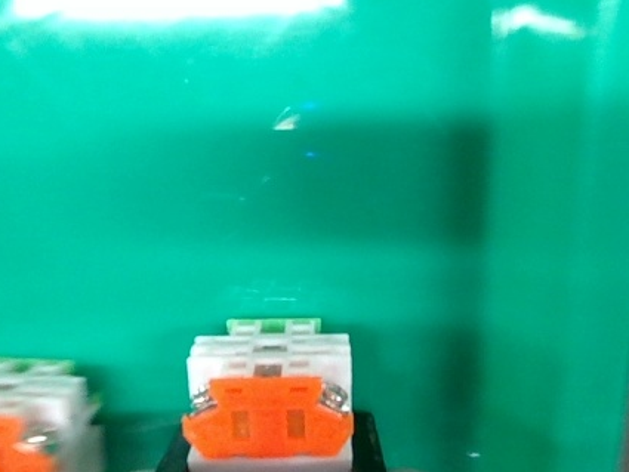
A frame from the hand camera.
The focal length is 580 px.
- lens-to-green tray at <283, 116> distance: 14 cm
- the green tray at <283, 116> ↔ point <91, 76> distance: 5 cm
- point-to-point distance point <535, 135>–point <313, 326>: 7 cm
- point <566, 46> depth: 11 cm
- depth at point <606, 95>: 11 cm
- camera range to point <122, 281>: 15 cm
